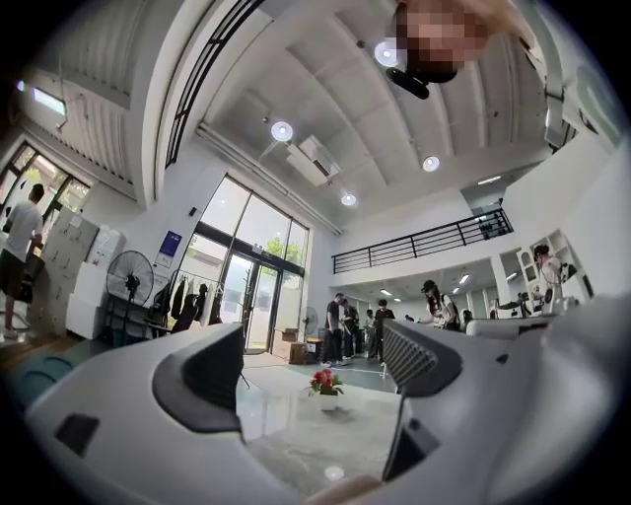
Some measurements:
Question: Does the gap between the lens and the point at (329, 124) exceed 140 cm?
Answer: yes

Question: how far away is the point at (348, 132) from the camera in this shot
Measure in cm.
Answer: Approximately 368.6 cm.

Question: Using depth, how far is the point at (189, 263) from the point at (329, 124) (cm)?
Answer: Roughly 500.4 cm.

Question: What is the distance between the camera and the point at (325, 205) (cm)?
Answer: Estimated at 618.5 cm.

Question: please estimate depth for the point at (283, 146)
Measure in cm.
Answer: Around 392.4 cm.

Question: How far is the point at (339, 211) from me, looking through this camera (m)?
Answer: The camera is 6.536 m from the point at (339, 211).

